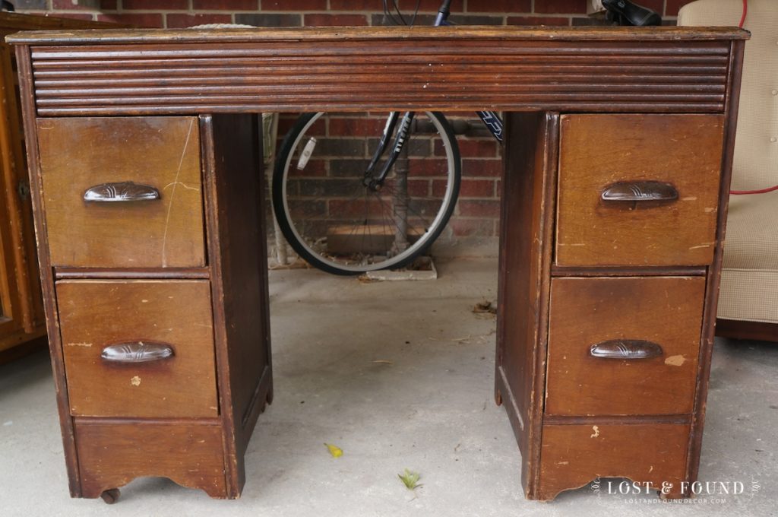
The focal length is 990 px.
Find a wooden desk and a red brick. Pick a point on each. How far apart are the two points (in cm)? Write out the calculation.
Wooden desk: pixel (555, 234), depth ≈ 163.9 cm
Red brick: pixel (134, 20), depth ≈ 318.0 cm
Gap in the image plane ≈ 130.8 cm
Depth gap = 318.0 - 163.9 = 154.1 cm
Straight-line distance = √(gap in the image plane² + depth gap²) = √(130.8² + 154.1²) = 202.1 cm
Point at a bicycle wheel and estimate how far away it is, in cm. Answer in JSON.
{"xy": [356, 205], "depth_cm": 345.2}
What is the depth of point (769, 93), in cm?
250.0
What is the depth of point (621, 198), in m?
1.60
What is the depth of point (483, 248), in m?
3.50
